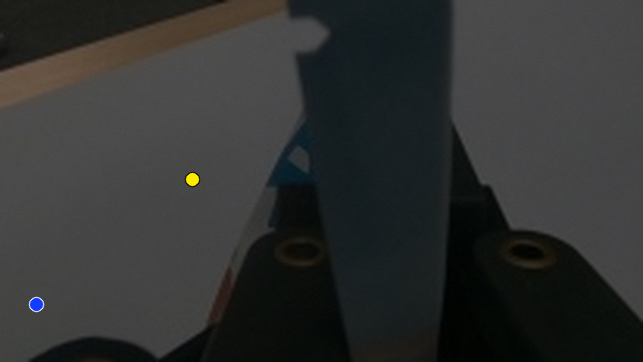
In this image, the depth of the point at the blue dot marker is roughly twenty-five centimetres.
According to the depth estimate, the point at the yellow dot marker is thirty-one centimetres from the camera.
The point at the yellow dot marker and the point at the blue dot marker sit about nine centimetres from each other.
